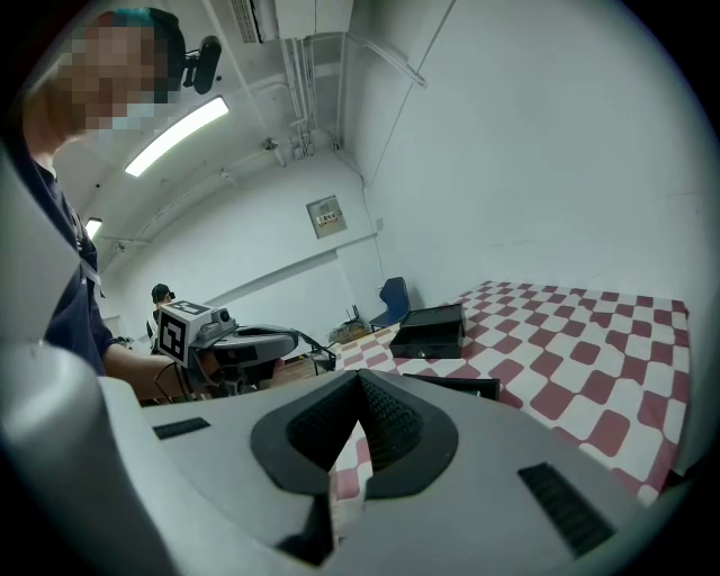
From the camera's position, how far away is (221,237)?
2181mm

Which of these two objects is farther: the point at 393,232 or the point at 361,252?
the point at 361,252

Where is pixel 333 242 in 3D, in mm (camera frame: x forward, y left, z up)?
(2465, 397, 648)

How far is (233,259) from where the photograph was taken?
224.8 centimetres

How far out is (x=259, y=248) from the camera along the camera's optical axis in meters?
2.296

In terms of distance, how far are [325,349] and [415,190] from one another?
1546 millimetres

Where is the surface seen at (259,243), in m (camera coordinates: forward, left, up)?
(2.292, 1.512, 0.636)

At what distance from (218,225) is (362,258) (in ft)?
7.805

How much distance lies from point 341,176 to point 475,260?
2328 millimetres

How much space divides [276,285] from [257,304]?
1.448 ft

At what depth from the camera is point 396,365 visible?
54.7cm

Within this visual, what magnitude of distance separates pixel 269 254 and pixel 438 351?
2.527 m

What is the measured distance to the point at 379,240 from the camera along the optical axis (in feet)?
8.311

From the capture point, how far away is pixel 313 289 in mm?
2492

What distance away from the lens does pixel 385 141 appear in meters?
1.348

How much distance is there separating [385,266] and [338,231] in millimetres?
884

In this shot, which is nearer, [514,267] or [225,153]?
[514,267]

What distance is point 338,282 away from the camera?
254.1 cm

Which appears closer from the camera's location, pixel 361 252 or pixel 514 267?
pixel 514 267

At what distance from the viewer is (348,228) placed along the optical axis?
2477 millimetres

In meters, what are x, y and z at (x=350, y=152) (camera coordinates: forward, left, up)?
(2.272, 0.154, 2.105)
